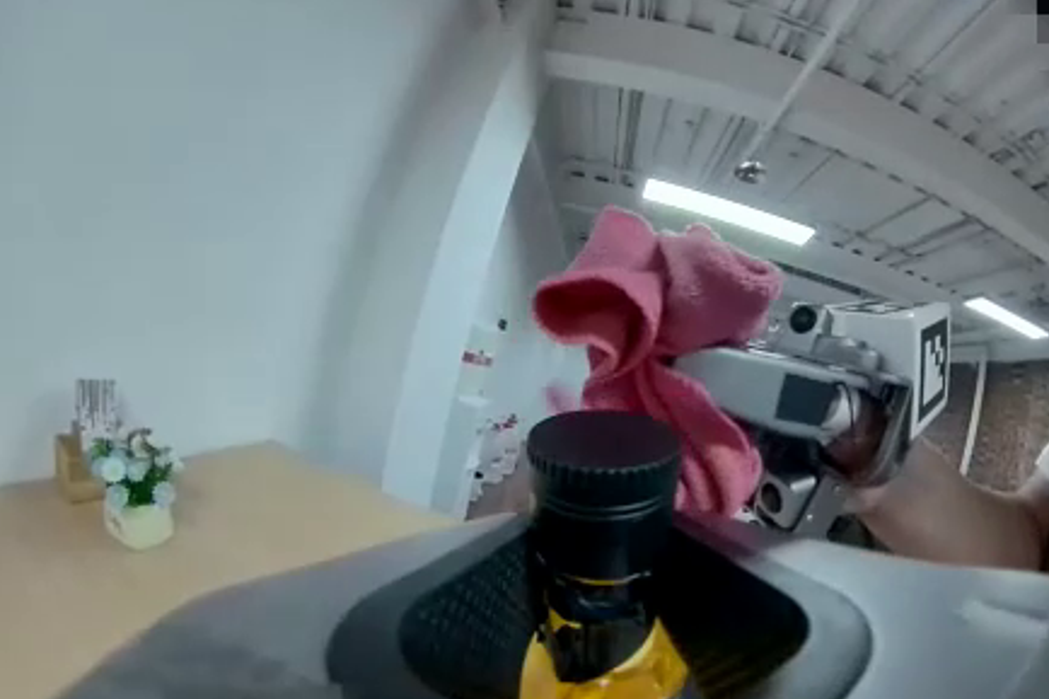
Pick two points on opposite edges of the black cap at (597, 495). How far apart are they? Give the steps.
Real span ≈ 3.4 cm
Endpoints: (535, 495), (673, 495)
Span in pixels = 673 - 535 = 138 px
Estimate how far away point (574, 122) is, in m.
2.715
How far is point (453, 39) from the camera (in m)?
1.264
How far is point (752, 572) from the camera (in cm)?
6.4
